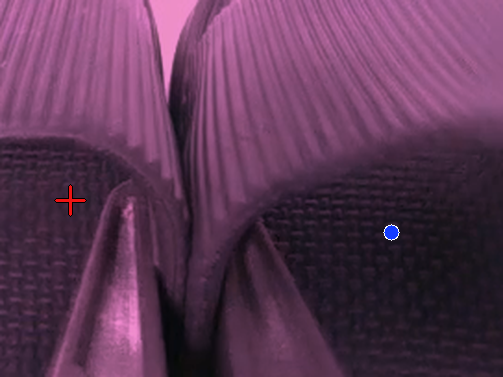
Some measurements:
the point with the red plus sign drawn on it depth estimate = 13 centimetres
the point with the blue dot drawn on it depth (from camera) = 14 centimetres
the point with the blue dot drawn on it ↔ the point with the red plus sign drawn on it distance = 7 centimetres
